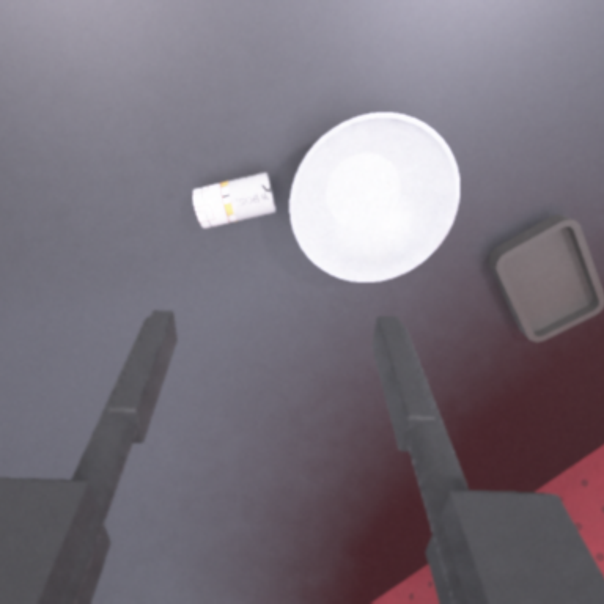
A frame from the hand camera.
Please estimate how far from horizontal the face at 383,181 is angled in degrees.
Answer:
around 0 degrees
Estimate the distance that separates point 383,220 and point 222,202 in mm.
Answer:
around 115 millimetres
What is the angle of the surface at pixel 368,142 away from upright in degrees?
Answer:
around 47 degrees
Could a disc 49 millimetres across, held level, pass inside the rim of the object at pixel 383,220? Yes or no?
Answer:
yes
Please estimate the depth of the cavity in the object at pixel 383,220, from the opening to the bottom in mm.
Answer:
around 35 millimetres
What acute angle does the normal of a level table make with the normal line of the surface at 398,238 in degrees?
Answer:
around 48 degrees
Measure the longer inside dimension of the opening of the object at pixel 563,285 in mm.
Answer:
around 81 millimetres
